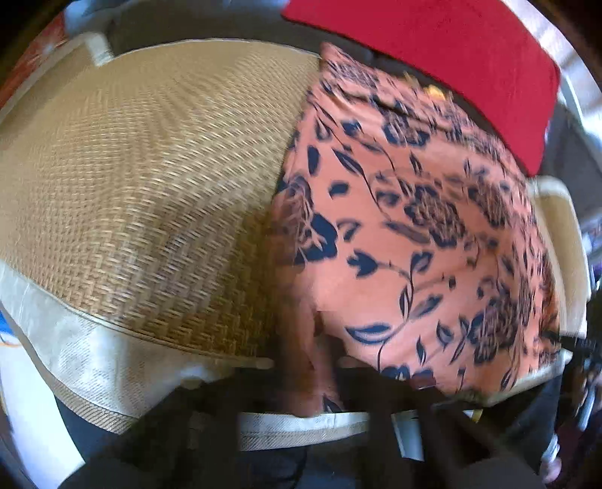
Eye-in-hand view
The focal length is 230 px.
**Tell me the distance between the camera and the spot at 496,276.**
0.162 m.

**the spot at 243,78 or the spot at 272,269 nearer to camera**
The spot at 272,269.

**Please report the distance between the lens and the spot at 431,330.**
0.137 m.

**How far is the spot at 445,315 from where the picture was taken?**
0.143 m.

